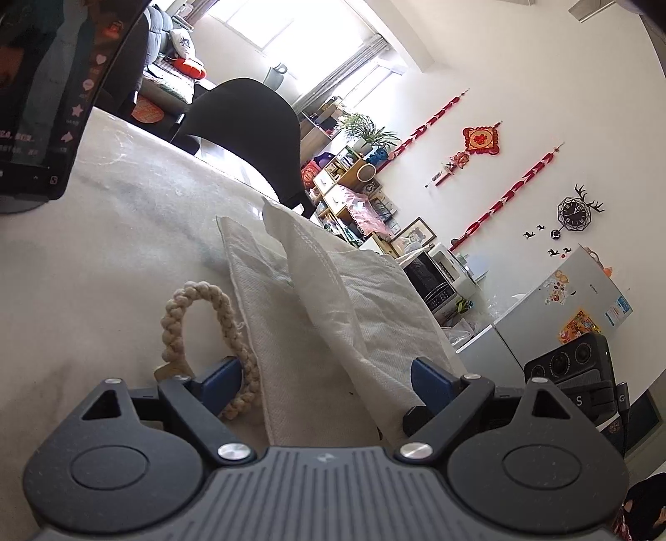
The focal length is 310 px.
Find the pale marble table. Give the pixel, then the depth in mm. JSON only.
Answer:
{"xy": [104, 258], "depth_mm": 141}

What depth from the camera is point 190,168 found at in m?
0.286

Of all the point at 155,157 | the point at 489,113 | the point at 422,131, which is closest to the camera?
the point at 155,157

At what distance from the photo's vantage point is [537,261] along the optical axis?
2.003 metres

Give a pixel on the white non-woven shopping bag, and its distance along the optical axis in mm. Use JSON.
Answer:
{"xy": [316, 308], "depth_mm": 190}

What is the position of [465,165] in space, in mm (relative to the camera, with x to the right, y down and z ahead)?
(1368, -1191, 2631)

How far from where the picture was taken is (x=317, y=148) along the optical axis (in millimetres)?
4053

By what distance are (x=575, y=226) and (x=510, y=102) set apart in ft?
5.027

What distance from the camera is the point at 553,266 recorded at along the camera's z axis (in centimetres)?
189.9

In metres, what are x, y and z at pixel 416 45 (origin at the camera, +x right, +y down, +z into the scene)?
(1.191, -3.177, 3.007)

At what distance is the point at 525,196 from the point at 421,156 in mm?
1247

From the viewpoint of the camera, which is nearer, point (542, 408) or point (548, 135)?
point (542, 408)

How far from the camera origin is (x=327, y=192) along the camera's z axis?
3.397 metres

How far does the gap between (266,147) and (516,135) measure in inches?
102.74

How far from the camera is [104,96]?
0.569 metres

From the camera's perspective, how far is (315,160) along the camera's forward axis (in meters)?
3.827

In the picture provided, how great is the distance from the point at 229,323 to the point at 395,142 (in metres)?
3.685

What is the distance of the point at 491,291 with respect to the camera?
7.247ft

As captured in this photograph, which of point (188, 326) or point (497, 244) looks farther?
point (497, 244)
